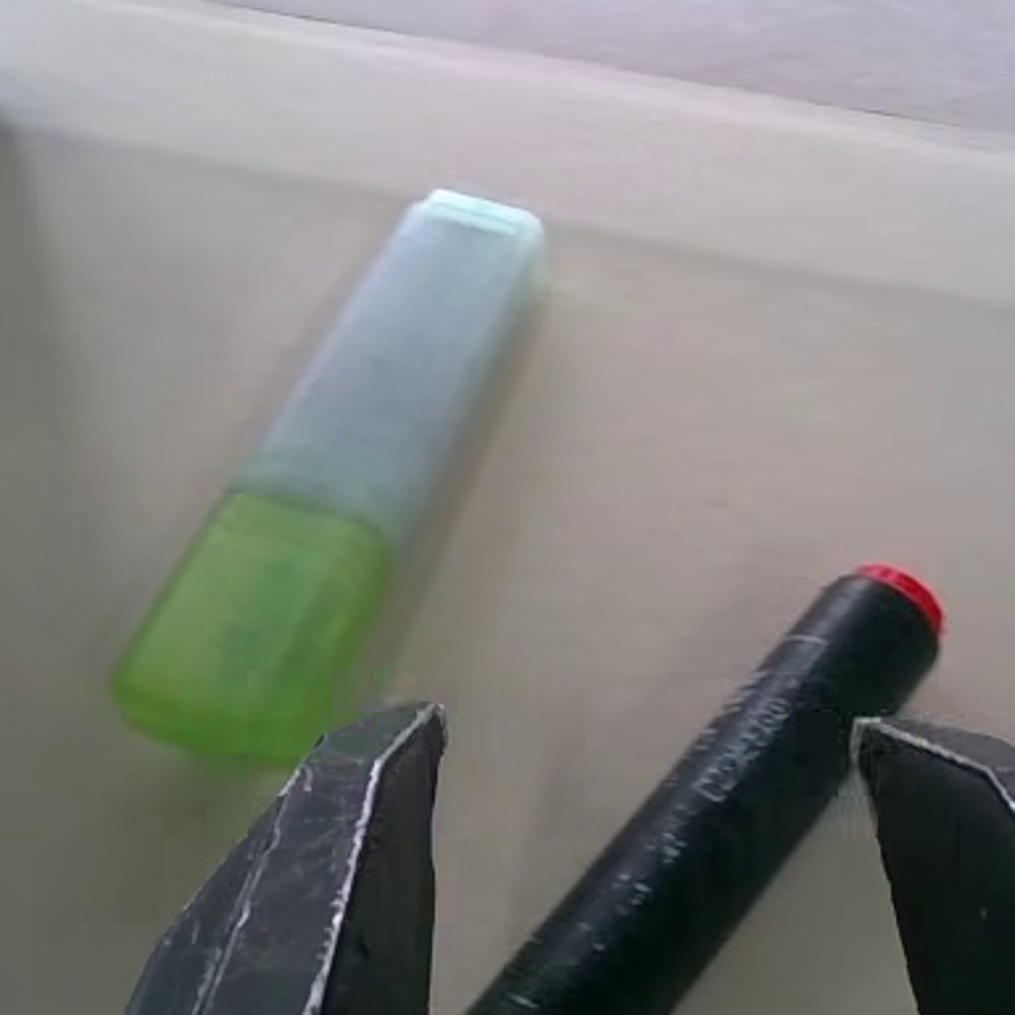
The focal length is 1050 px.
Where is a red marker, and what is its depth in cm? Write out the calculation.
Pixel: (678, 879)
Endpoints: (631, 818), (744, 914)
Apparent size = √((744 − 631)² + (914 − 818)²) = 148 px
True size ≈ 1.7 cm
Distance = focal length × true size / apparent size = 1050 × 1.7 / 148 = 12.1 cm
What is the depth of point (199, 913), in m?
0.065
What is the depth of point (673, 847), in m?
0.122
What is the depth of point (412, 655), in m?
0.140
